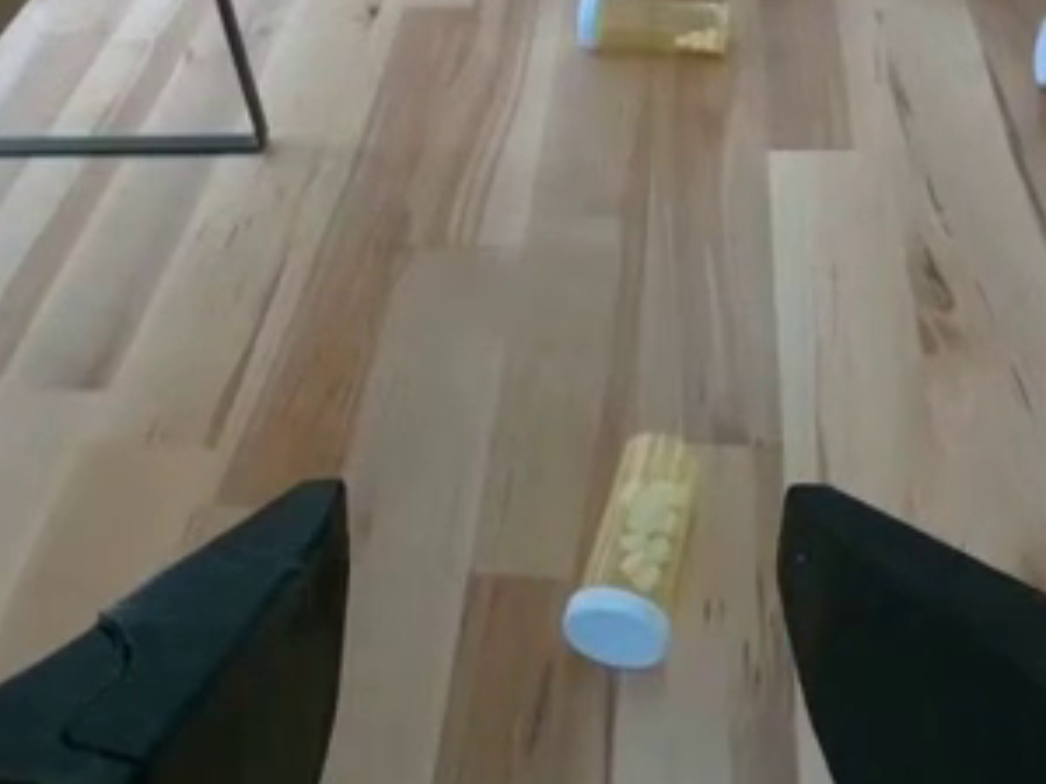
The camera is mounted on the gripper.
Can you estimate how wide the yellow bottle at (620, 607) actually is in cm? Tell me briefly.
2.3 centimetres or so.

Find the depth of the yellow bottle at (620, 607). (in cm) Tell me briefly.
The depth is 28.0 centimetres.

